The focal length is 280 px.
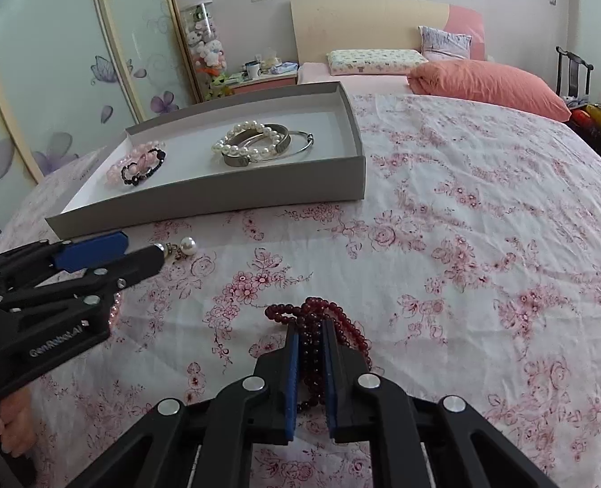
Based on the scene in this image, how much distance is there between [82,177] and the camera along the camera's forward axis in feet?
0.864

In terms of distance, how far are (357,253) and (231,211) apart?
9.8cm

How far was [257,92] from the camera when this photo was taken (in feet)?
1.036

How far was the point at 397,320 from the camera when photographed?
0.407 ft

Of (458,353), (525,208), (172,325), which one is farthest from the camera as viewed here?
(525,208)

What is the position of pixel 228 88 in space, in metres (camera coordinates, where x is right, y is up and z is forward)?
(-0.549, 1.184, 1.816)

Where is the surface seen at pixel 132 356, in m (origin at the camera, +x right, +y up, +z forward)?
(-0.098, -0.063, 0.129)

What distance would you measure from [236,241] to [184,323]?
62 mm

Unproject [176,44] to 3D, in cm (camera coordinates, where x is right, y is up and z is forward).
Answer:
(-96.9, 156.7, 156.7)

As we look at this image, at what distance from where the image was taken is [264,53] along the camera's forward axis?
176.2 cm

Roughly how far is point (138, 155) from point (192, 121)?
8.8 cm

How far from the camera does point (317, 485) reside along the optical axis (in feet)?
0.257

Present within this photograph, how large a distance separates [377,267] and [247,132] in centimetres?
20.6

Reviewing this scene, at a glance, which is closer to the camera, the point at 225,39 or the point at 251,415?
the point at 251,415

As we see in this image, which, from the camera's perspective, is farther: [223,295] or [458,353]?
[223,295]

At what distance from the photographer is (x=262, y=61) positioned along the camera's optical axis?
5.787 feet

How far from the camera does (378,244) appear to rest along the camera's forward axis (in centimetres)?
15.8

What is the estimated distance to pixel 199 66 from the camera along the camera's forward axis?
1.682 metres

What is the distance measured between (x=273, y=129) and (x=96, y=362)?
0.257 metres

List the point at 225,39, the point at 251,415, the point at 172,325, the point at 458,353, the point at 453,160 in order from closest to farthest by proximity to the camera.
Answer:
1. the point at 251,415
2. the point at 458,353
3. the point at 172,325
4. the point at 453,160
5. the point at 225,39

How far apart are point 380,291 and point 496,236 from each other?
0.306 feet

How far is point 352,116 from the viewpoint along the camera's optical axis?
0.217 m
